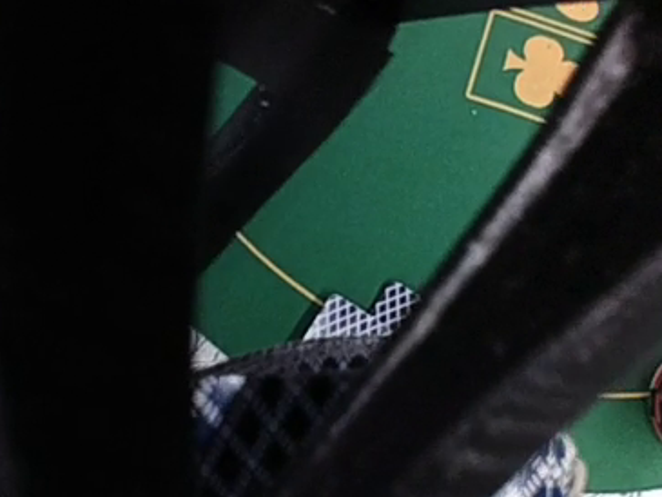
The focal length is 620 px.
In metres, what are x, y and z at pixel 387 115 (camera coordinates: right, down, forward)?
(0.021, -0.051, 0.230)

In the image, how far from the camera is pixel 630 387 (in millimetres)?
204

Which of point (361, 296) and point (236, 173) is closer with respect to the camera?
point (236, 173)

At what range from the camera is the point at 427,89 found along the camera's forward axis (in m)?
0.230

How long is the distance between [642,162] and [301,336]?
18.8cm

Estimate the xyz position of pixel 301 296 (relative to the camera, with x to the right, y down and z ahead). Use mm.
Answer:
(-10, 17, 222)

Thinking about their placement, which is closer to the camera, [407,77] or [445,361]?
[445,361]

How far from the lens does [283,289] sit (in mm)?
223

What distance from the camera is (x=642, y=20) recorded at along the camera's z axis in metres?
0.037

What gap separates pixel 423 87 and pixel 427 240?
6.0 centimetres

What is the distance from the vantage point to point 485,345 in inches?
1.59

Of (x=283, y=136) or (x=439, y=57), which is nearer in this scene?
(x=283, y=136)

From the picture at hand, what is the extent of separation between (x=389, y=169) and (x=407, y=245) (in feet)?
0.096

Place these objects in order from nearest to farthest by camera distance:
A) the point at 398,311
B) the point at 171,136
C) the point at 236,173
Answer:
the point at 171,136
the point at 236,173
the point at 398,311

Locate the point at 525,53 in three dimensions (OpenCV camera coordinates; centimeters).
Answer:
(7.6, -7.8, 22.9)

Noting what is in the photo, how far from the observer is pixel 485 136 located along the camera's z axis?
0.737 feet

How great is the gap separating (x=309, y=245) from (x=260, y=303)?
2.8 centimetres

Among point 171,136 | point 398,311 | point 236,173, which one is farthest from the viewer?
point 398,311

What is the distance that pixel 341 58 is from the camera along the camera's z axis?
0.310 ft

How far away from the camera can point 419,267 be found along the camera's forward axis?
0.718ft

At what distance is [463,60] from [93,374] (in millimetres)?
224

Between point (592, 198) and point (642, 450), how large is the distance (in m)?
0.203

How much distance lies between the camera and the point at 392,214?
224mm
